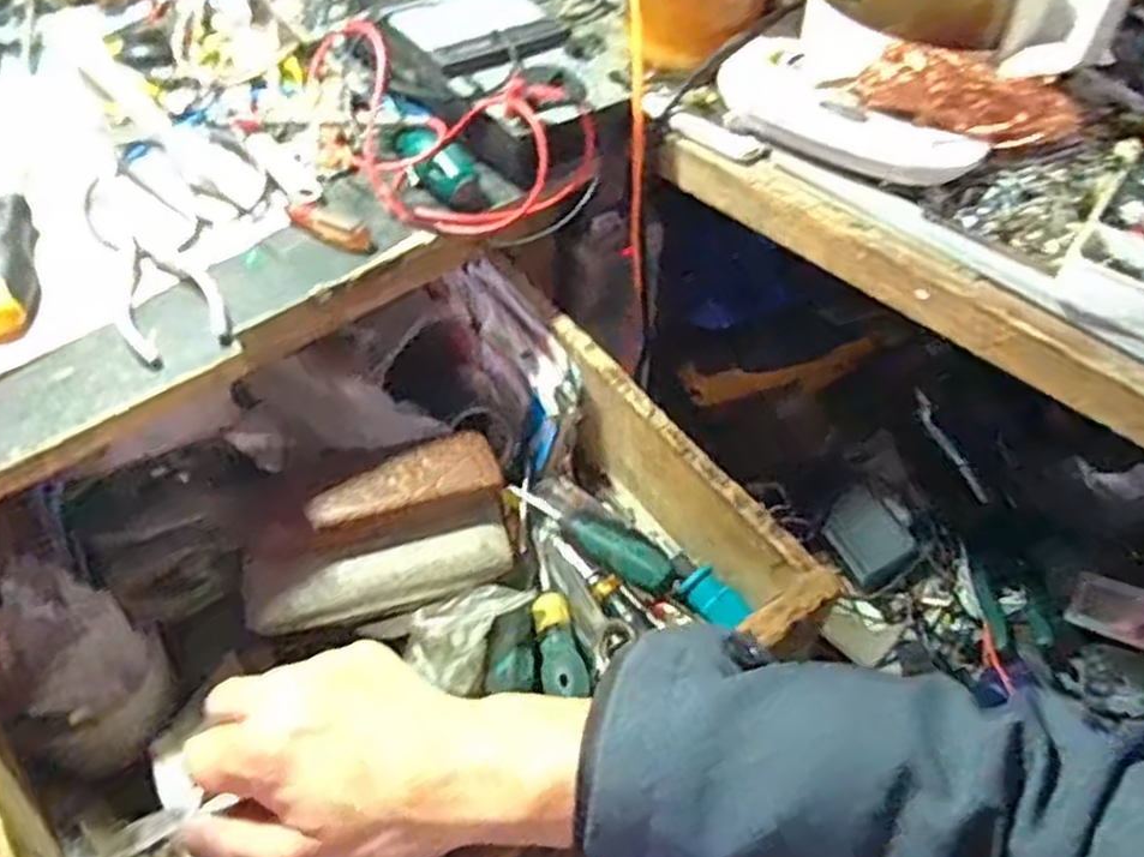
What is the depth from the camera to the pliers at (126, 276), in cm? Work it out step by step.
Edge pixels: (99, 176), (162, 366)
Actual span parallel to the image plane ≈ 11.1 cm
Span in pixels = √((162 - 99)² + (366 - 176)²) = 200 px
Focal length ≈ 910 px
Depth = focal length × actual span / span in pixels = 910 × 11.1 / 200 = 50.5 cm
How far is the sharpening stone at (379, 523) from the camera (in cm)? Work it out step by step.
Edge pixels: (242, 588), (502, 498)
Actual span parallel to the image plane ≈ 16.1 cm
Span in pixels = √((502 - 242)² + (588 - 498)²) = 275 px
Depth = focal length × actual span / span in pixels = 910 × 16.1 / 275 = 53.3 cm
